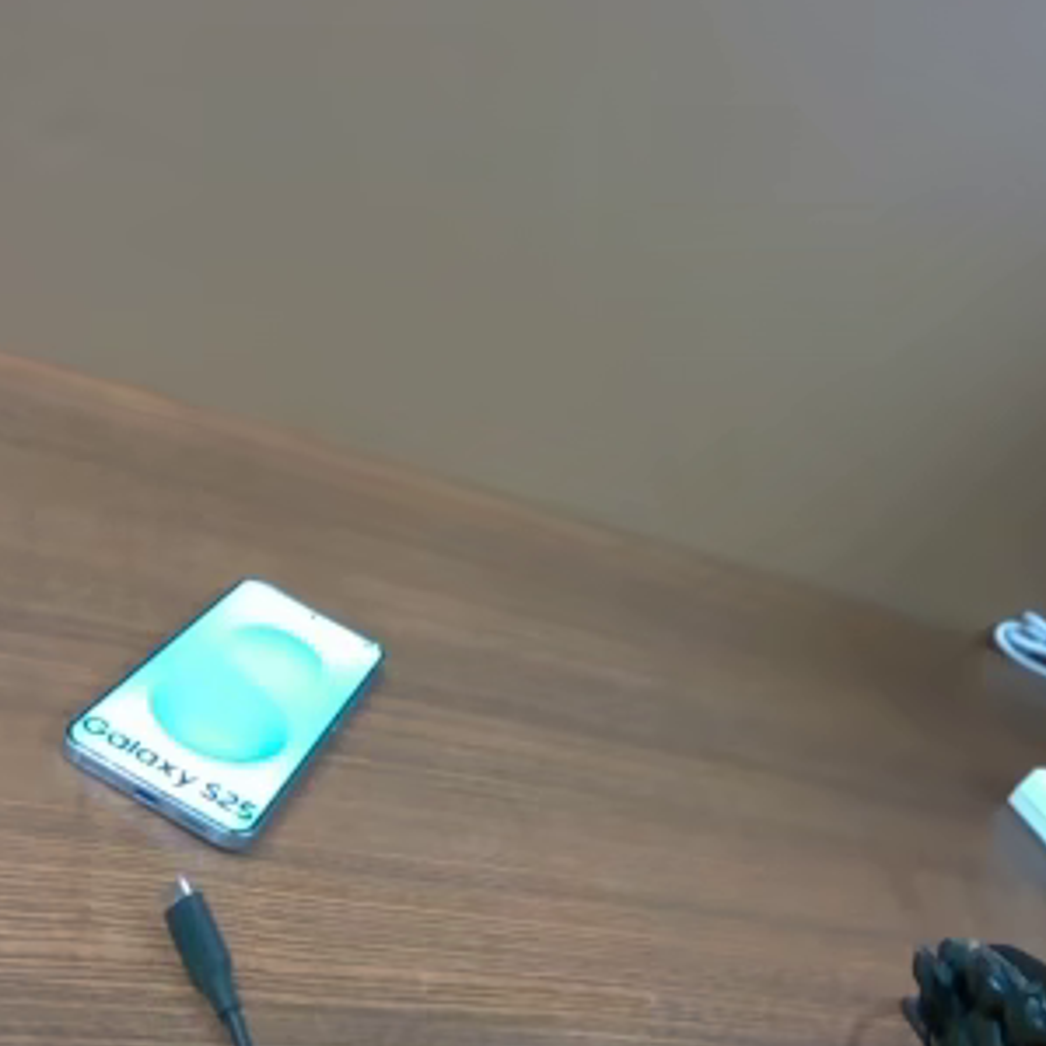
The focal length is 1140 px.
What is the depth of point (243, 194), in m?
0.562
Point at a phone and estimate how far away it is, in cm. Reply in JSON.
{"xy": [204, 732], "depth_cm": 38.6}
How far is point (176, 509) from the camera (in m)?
0.519
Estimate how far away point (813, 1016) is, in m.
0.413
